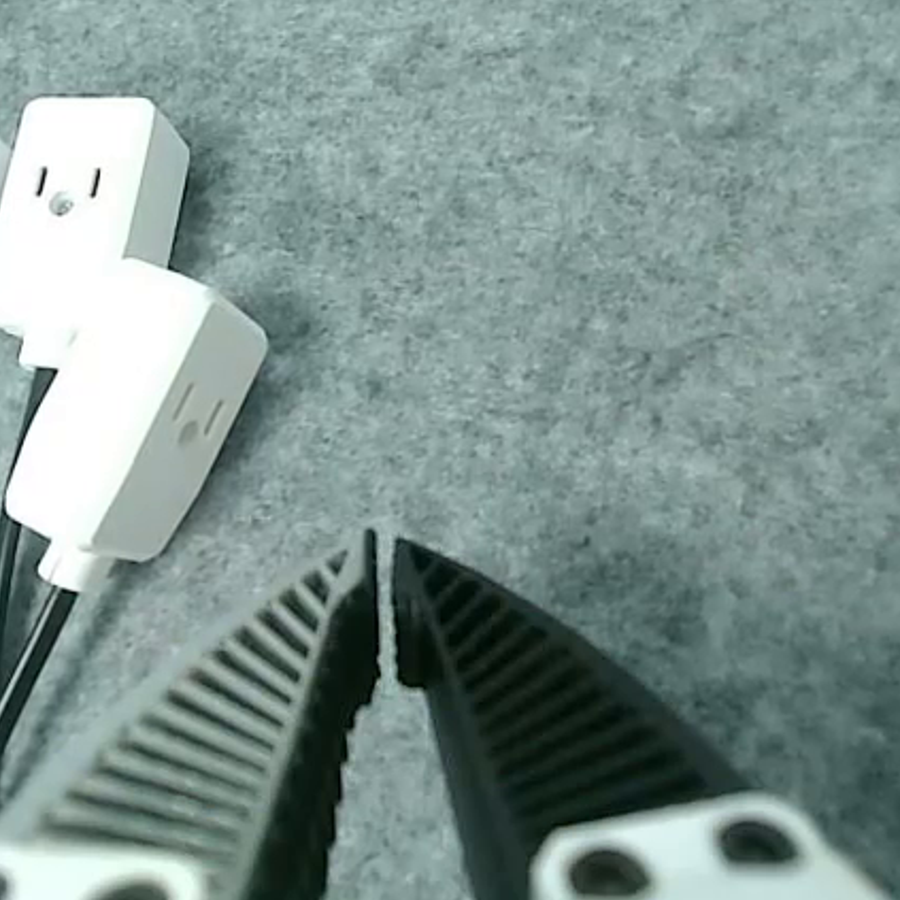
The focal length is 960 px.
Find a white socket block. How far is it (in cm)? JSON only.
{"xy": [94, 188], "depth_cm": 19.0}
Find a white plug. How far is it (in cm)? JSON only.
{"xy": [137, 415], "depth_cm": 16.0}
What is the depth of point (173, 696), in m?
0.095
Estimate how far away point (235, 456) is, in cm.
18.6
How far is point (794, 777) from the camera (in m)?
0.149
